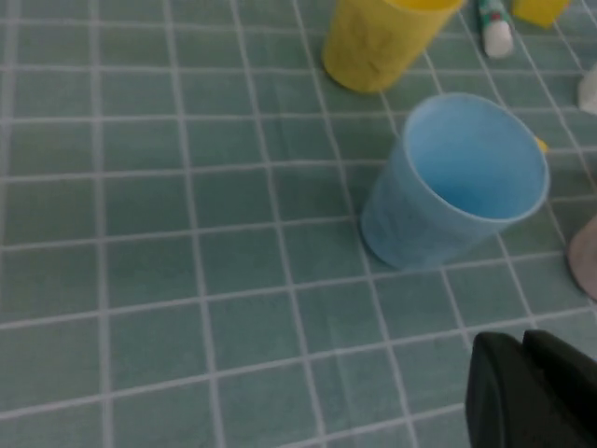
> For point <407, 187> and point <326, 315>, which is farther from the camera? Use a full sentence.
Between point <407, 187> and point <326, 315>, the more distant from the lens is point <326, 315>.
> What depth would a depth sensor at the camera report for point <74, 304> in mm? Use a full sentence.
In this image, the depth of point <74, 304> is roughly 291 mm.
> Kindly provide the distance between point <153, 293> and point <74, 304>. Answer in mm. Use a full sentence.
The actual distance between point <153, 293> and point <74, 304> is close to 39 mm.
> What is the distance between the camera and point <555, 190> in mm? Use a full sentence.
The range from the camera to point <555, 190> is 429 mm.
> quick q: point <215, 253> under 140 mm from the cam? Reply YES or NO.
NO.
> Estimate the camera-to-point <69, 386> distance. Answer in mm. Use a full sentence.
Point <69, 386> appears at a camera distance of 270 mm.
